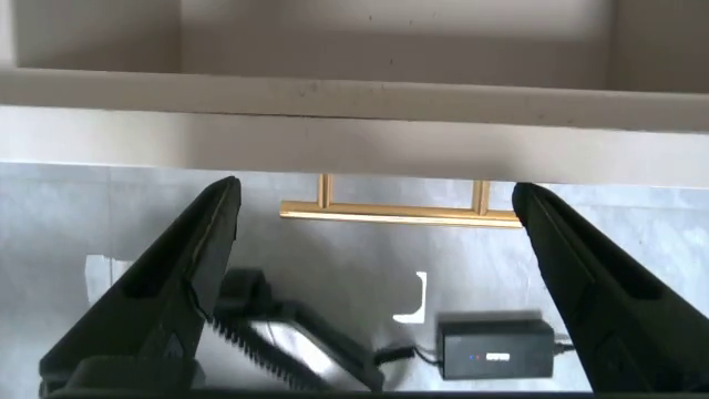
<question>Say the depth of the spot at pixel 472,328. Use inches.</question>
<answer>I'd estimate 28.5 in.</answer>
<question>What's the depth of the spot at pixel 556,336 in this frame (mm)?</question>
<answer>Looks like 731 mm.</answer>
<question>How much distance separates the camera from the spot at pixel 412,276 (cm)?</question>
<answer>The spot at pixel 412,276 sits about 72.2 cm away.</answer>
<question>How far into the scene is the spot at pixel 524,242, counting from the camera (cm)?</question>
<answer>About 71.5 cm from the camera.</answer>
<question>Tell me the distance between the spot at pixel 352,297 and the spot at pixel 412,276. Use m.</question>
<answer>Around 0.128 m.</answer>
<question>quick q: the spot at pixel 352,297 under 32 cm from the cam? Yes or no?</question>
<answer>no</answer>
